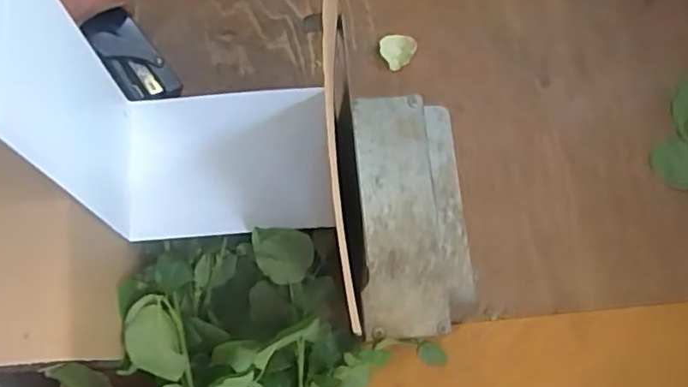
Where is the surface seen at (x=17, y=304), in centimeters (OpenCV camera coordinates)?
(-18.2, 6.2, 35.1)

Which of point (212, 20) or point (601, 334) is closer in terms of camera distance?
point (601, 334)

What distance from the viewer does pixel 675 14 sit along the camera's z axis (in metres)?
0.603

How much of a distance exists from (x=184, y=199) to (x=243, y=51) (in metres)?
0.181

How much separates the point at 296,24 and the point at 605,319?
39.9 centimetres

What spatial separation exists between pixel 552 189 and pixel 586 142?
5.6 centimetres

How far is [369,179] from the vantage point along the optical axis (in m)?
0.551

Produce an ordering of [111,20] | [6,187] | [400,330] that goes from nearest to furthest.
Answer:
[6,187] < [400,330] < [111,20]

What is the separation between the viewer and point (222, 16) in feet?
2.024

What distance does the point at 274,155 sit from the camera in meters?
0.514

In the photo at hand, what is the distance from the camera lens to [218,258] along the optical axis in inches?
20.56

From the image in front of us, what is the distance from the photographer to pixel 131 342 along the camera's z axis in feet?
1.462

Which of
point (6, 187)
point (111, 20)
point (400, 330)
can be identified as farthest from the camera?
point (111, 20)

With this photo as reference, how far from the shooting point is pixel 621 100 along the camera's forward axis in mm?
583

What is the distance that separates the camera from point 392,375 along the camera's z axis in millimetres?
535

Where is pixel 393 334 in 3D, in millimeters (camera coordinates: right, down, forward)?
(42, 119, 518)

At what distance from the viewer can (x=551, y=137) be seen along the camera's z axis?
0.587m

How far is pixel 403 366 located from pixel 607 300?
0.633 ft

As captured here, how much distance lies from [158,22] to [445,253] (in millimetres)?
351

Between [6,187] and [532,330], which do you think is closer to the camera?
[6,187]

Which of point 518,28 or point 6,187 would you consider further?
point 518,28

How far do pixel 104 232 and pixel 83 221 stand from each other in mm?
33

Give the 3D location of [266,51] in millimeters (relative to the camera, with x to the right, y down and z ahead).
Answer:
(-75, -136, 608)
